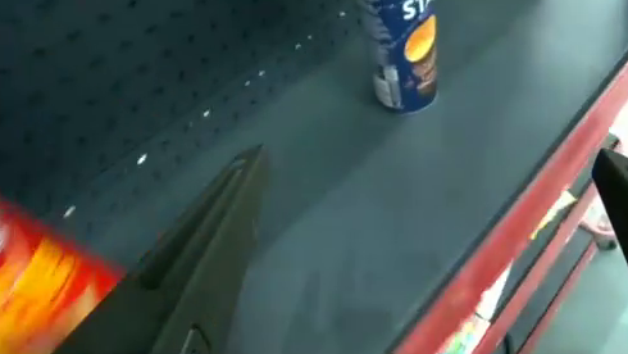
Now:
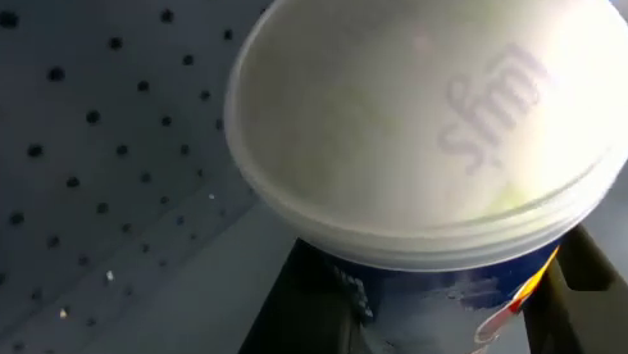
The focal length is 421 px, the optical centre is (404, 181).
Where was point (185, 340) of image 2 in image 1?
[309, 118]
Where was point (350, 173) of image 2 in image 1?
out of view
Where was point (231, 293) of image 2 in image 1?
[333, 97]
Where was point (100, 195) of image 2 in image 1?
[269, 20]
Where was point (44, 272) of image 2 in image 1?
[243, 61]
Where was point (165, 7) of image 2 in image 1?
out of view
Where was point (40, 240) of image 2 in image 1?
[244, 38]
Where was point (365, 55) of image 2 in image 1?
out of view
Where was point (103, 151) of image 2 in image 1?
out of view
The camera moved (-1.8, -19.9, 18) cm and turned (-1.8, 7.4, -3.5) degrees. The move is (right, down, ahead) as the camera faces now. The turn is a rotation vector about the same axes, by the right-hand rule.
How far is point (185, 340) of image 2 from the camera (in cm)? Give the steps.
In image 1: (309, 118)
Lens distortion: small
Without the rotation = (309, 118) rotated by (1.8, -7.4, 3.5) degrees = (254, 94)
Disparity in y = 94 - 340 = -246 px
Pixels from centre = 94 - 181 = -87 px
Depth = (focal length * move down - pixels from centre * move ahead) / disparity = (421 * (-19.9) - (-87) * 18) / (-246) = (-8377.9 - (-1566)) / (-246) = -6811.9 / (-246) = 27.7 cm
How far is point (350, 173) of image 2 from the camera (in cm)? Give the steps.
In image 1: out of view, so can't triangulate
Depth ~ 6.3 cm
